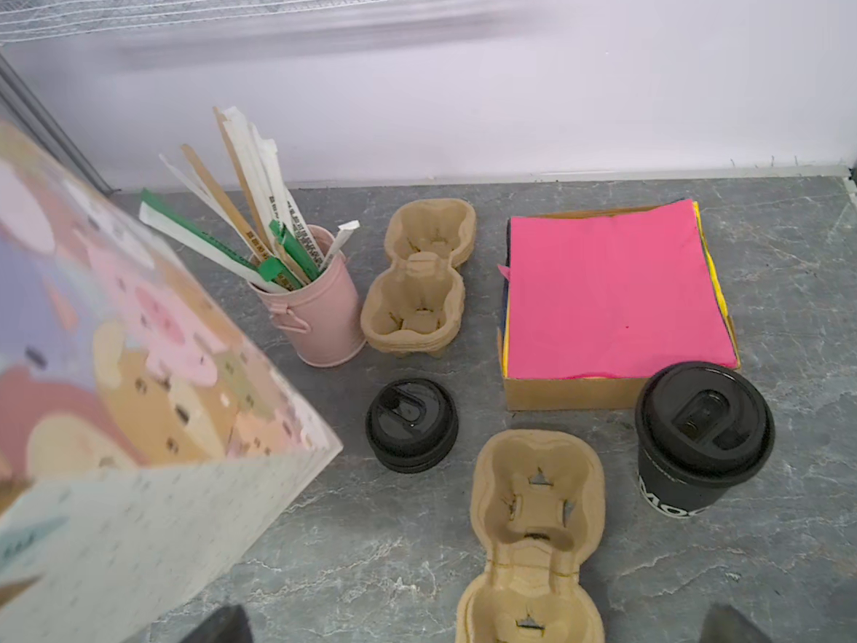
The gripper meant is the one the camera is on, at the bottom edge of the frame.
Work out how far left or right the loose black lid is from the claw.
About 60 mm to the left.
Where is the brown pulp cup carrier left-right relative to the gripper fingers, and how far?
It comes to 44 mm to the right.
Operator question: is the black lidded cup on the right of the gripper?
Yes.
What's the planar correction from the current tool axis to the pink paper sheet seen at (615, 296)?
Move 144 mm to the right and 81 mm down.
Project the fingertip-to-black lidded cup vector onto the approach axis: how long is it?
214 mm more.
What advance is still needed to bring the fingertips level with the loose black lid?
I'd say 332 mm.
